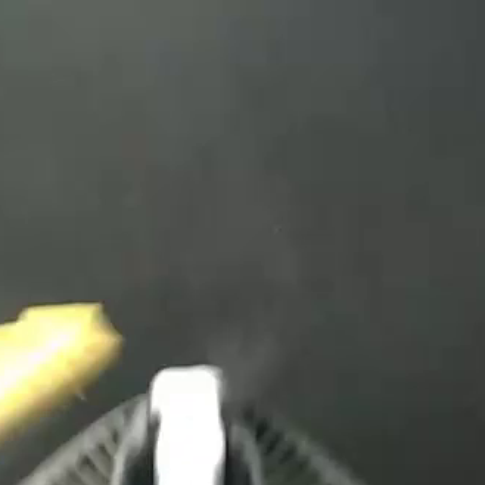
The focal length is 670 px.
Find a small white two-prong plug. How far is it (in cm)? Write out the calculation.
Pixel: (185, 442)
Opposite edges: (154, 461), (224, 458)
Size in the image = √((224 − 154)² + (461 − 458)²) = 70 px
Actual size ≈ 1.2 cm
Depth = focal length × actual size / size in the image = 670 × 1.2 / 70 = 11.5 cm
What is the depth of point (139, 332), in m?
0.240
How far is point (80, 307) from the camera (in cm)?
24.7
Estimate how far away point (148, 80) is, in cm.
28.0
